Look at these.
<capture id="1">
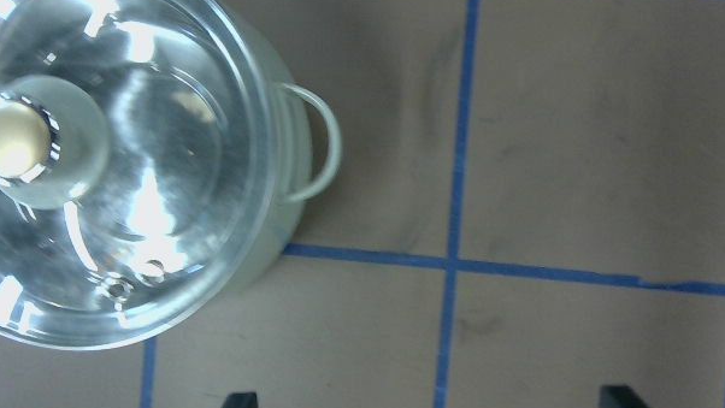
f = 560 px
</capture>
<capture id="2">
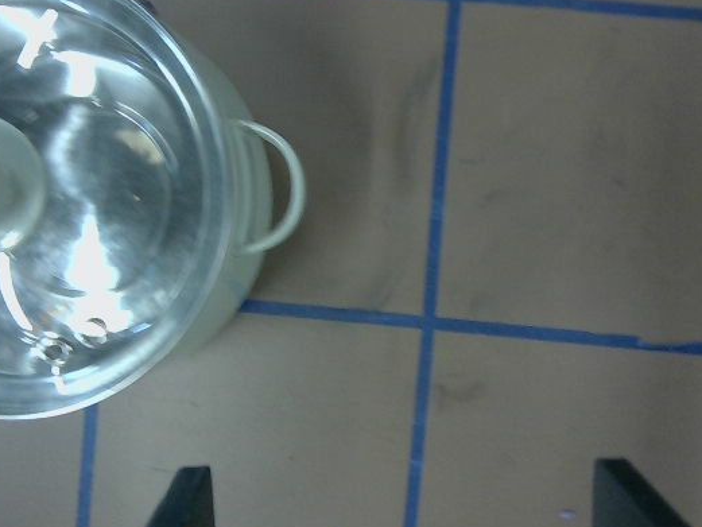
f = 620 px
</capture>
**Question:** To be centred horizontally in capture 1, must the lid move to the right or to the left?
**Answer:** right

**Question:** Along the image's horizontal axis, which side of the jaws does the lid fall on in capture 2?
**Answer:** left

